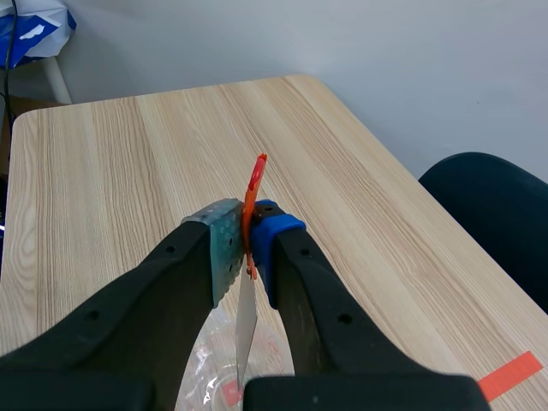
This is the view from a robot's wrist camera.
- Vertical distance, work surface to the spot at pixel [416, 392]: 31.9 cm
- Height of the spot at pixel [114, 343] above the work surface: 30.2 cm
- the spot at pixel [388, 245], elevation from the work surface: 0.0 cm
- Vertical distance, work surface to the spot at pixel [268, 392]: 31.8 cm
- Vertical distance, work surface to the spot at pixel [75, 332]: 30.4 cm
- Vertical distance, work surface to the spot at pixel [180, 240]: 28.6 cm
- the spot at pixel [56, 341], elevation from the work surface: 30.5 cm
